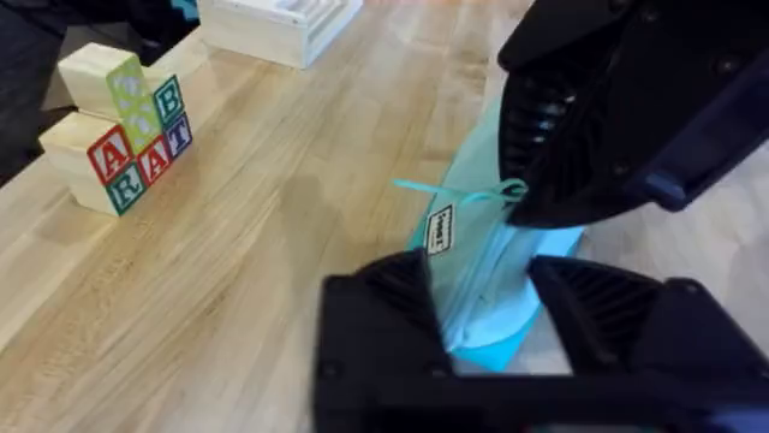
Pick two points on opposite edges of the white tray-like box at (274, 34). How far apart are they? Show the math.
Real size ≈ 13.7 cm
Edge pixels: (203, 34), (337, 34)
Size in pixels = 337 - 203 = 134 px
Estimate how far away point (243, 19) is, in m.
0.42
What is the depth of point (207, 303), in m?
0.26
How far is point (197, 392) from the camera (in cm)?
22.4
